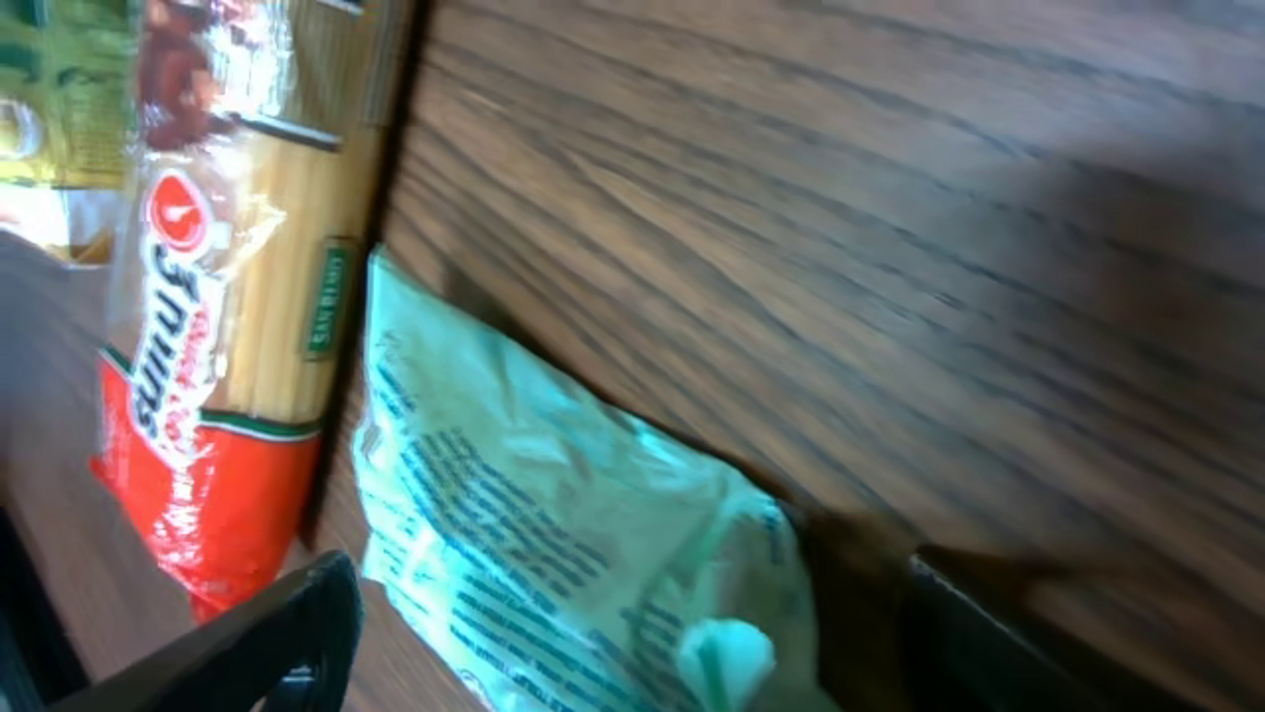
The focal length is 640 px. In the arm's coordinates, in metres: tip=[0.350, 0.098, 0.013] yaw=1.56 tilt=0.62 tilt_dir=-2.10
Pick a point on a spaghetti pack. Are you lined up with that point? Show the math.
Spaghetti pack: pixel (236, 297)
Spot straight below the gripper: (625, 588)
Offset right in the picture ≈ -0.110 m
Offset up in the picture ≈ 0.040 m
Picture right, in the arm's axes = (cos(yaw), sin(yaw)) = (cos(1.56), sin(1.56)) = (0.011, 1.000)
Picture up, in the arm's axes = (-sin(yaw), cos(yaw)) = (-1.000, 0.011)
Move = offset right × picture right + offset up × picture up = -0.110 × (0.011, 1.000) + 0.040 × (-1.000, 0.011) = (-0.041, -0.110) m
Goal = tip + move = (0.350, 0.098) + (-0.041, -0.110) = (0.309, -0.012) m
Length of the move = √((-0.041)² + (-0.110)²) = 0.117 m
Lined up (within 0.02 m)? 0.117 ≥ 0.02, so no
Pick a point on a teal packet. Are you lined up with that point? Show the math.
Teal packet: pixel (574, 534)
Spot straight below the gripper: (625, 588)
Offset right in the picture ≈ -0.010 m
Offset up in the picture ≈ 0.006 m
Picture right, in the arm's axes = (cos(yaw), sin(yaw)) = (cos(1.56), sin(1.56)) = (0.011, 1.000)
Picture up, in the arm's axes = (-sin(yaw), cos(yaw)) = (-1.000, 0.011)
Move = offset right × picture right + offset up × picture up = -0.010 × (0.011, 1.000) + 0.006 × (-1.000, 0.011) = (-0.006, -0.010) m
Goal = tip + move = (0.350, 0.098) + (-0.006, -0.010) = (0.344, 0.088) m
Length of the move = √((-0.006)² + (-0.010)²) = 0.012 m
Lined up (within 0.02 m)? 0.012 < 0.02, so yes
